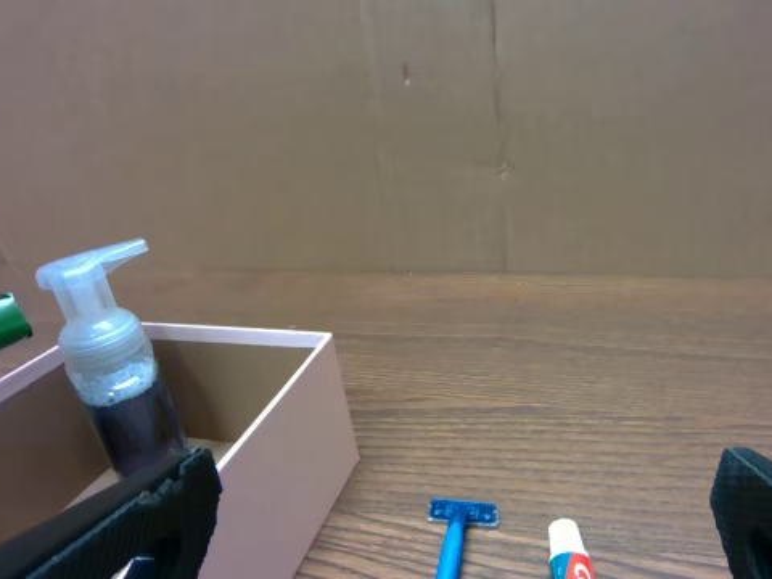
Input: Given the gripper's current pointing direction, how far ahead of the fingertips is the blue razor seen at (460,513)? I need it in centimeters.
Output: 15.1
